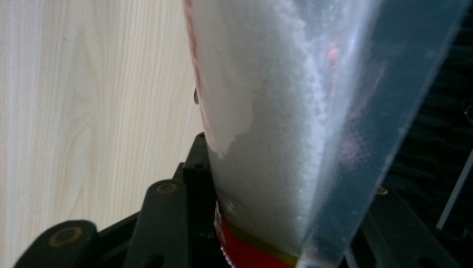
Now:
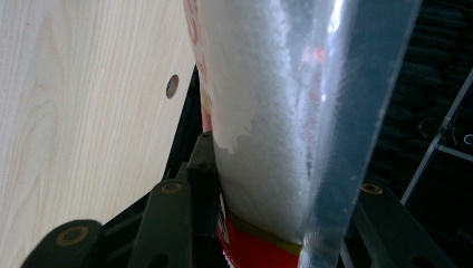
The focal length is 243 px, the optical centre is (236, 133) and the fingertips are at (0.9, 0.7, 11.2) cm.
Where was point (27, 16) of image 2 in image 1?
[63, 31]
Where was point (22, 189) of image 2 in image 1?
[69, 199]
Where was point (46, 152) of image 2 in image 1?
[87, 163]
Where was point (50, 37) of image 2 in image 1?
[85, 50]
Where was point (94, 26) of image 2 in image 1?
[123, 36]
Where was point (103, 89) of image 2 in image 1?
[135, 98]
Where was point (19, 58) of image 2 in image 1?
[59, 73]
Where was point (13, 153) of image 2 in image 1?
[59, 165]
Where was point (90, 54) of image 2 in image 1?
[122, 64]
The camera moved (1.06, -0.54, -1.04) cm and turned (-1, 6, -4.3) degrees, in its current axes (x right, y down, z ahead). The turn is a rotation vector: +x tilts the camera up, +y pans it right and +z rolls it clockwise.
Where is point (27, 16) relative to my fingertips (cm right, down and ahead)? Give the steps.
In image 1: (63, 31)
Lens distortion: small
With the camera's turn undone = (63, 31) rotated by (1, -6, 4.3) degrees = (29, 2)
Shift in y = 2 - 16 = -14 px
Pixels from centre = 2 - 133 = -131 px
Depth = (focal length · move down - pixels from centre · move ahead) / shift = (243 · (-0.54) - (-131) · (-1.04)) / (-14) = (-131.22 - 136.24) / (-14) = -267.46 / (-14) = 19.1 cm
Right of the camera = (x - centre x) · depth / focal length = (27 - 236) · 19.1 / 243 = -16.4 cm
Down from the camera = (y - centre y) · depth / focal length = (16 - 133) · 19.1 / 243 = -9.2 cm
From the fingertips = (right, down, depth) - fingertips = (-16.4, -9.2, 19.1) - (0.9, 0.7, 11.2) = (-17.3, -9.9, 7.9) cm
Between the fingers? no
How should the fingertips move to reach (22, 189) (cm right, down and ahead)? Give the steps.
In image 1: (69, 199)
Lens distortion: small
With the camera's turn undone = (69, 199) rotated by (1, -6, 4.3) degrees = (24, 185)
Shift in y = 185 - 189 = -4 px, too small to triangulate
Depth ≈ 24.1 cm
Right of the camera = (x - centre x) · depth / focal length = (22 - 236) · 24.1 / 243 = -21.2 cm
Down from the camera = (y - centre y) · depth / focal length = (189 - 133) · 24.1 / 243 = 5.6 cm
From the fingertips = (right, down, depth) - fingertips = (-21.2, 5.6, 24.1) - (0.9, 0.7, 11.2) = (-22.1, 4.9, 12.9) cm
Between the fingers? no
